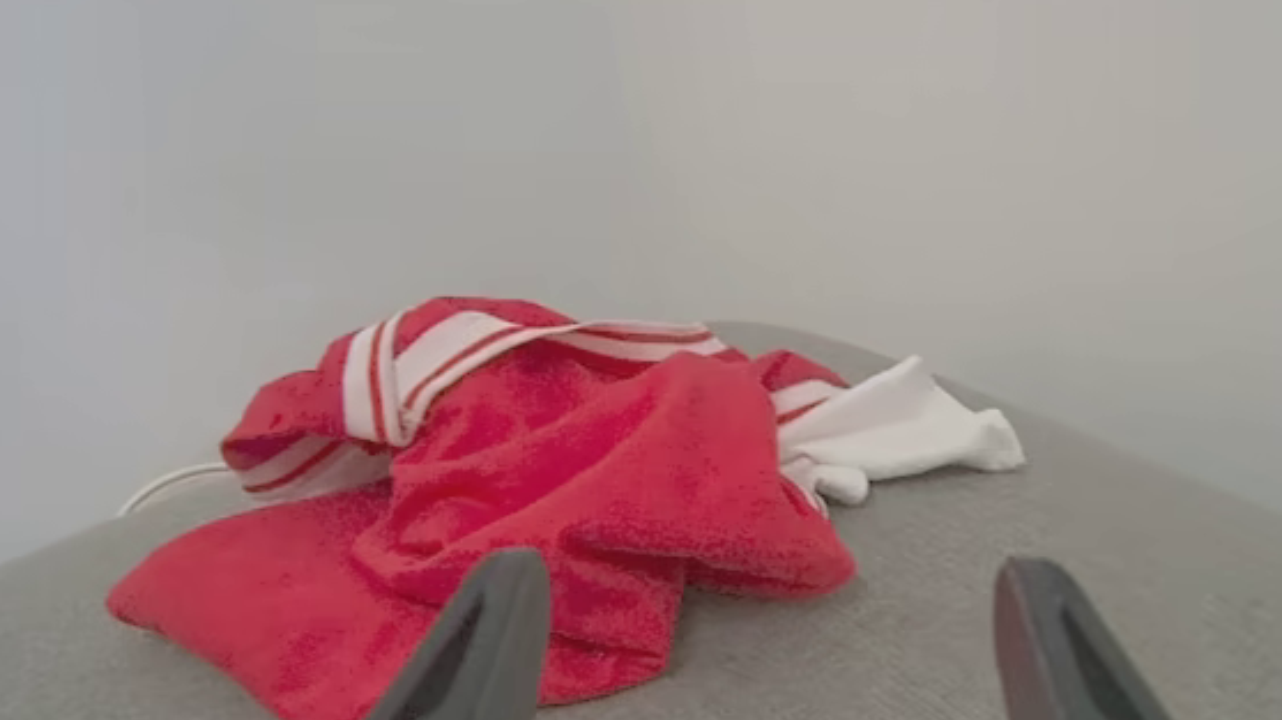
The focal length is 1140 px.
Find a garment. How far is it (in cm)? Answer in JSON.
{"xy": [525, 484], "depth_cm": 33.7}
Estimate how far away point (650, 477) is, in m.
0.319
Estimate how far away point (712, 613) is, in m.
0.347
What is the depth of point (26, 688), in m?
0.351
